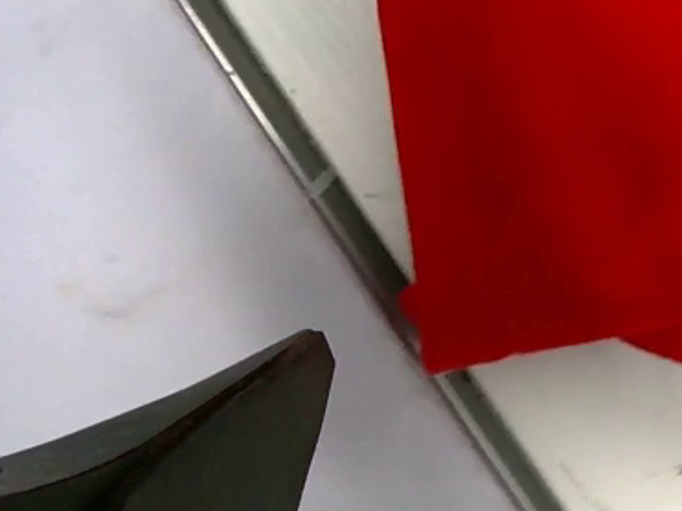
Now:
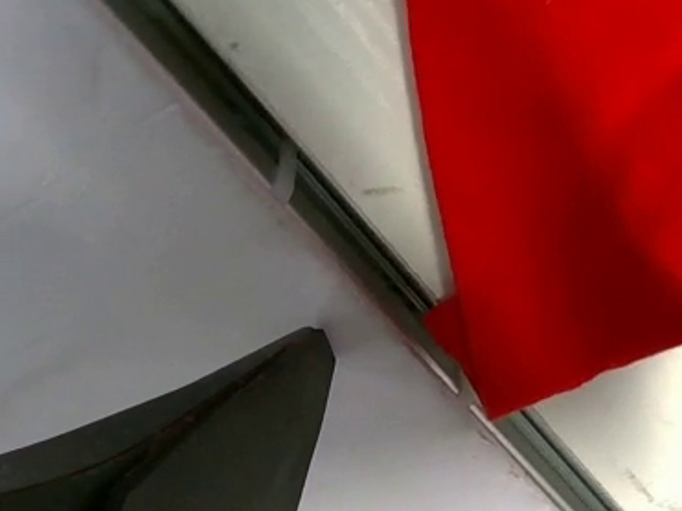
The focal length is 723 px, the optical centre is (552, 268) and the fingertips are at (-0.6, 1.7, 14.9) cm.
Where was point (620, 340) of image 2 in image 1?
[550, 326]
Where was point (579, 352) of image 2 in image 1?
[516, 330]
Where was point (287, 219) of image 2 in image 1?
[309, 209]
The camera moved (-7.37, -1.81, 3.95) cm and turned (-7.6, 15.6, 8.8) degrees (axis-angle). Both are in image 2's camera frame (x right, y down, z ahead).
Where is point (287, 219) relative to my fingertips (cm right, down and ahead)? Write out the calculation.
In image 1: (309, 209)
Lens distortion: small
Without the rotation = (309, 209) rotated by (7.6, -15.6, -8.8) degrees = (39, 156)
Shift in x = 39 - 287 = -248 px
Pixels from centre = 39 - 552 = -513 px
Depth = (focal length * move right - pixels from centre * move ahead) / shift = (723 * (-7.37) - (-513) * 3.95) / (-248) = (-5328.51 - (-2026.35)) / (-248) = -3302.16 / (-248) = 13.3 cm
Right of the camera = (x - centre x) * depth / focal length = (287 - 552) * 13.3 / 723 = -4.9 cm
Down from the camera = (y - centre y) * depth / focal length = (219 - 268) * 13.3 / 723 = -0.9 cm
Offset = (right, down, depth) - fingertips = (-4.9, -0.9, 13.3) - (-0.6, 1.7, 14.9) = (-4.3, -2.6, -1.6) cm
Is that point where the fingertips would close? no
